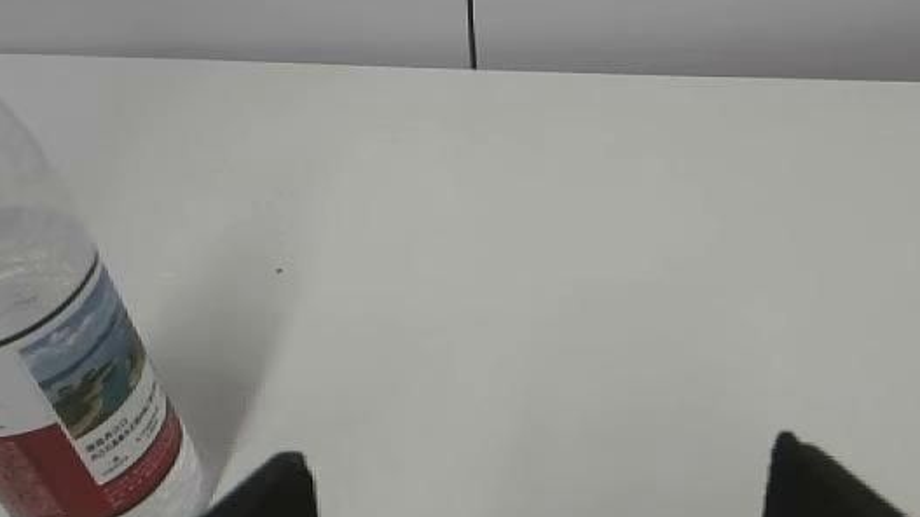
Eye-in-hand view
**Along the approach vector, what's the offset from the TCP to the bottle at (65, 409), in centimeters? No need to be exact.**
13

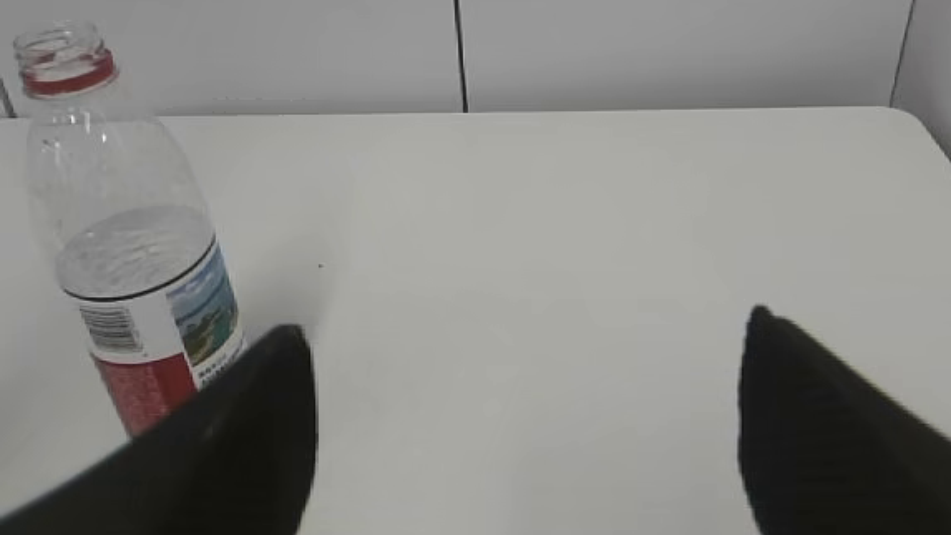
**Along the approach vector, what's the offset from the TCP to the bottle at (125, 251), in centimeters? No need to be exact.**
19

